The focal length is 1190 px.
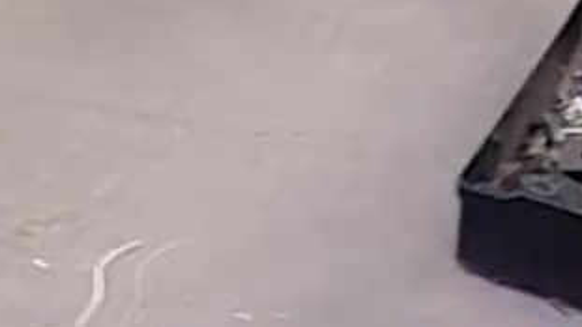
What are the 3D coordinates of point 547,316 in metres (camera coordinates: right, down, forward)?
(0.175, 0.105, 0.807)

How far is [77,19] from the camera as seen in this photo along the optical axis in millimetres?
1072

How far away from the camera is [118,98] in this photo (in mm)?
994

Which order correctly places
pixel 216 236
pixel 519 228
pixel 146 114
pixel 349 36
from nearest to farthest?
pixel 519 228 < pixel 216 236 < pixel 146 114 < pixel 349 36

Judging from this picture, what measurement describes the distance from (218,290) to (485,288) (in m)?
0.186

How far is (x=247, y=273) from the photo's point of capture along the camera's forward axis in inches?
33.20

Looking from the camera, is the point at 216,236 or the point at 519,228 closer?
the point at 519,228

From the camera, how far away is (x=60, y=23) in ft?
3.480

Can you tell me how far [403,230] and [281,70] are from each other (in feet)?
0.751

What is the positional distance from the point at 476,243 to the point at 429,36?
1.074 feet

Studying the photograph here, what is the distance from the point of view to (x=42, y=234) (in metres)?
0.878

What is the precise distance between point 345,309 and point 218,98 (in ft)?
0.859

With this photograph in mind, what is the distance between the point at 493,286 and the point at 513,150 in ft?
0.396

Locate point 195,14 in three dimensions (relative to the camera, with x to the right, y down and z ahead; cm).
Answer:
(-8.7, -13.7, 109.2)

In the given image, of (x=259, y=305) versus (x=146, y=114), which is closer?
(x=259, y=305)

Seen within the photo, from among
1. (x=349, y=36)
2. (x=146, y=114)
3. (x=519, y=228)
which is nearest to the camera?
(x=519, y=228)

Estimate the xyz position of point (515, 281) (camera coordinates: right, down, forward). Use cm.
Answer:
(15.5, 8.1, 81.3)

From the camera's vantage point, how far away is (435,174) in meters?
0.931

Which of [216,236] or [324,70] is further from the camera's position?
[324,70]

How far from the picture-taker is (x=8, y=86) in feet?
3.250

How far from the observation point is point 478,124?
97.7 centimetres

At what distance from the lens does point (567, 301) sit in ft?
2.634

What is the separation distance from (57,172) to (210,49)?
20.1 cm
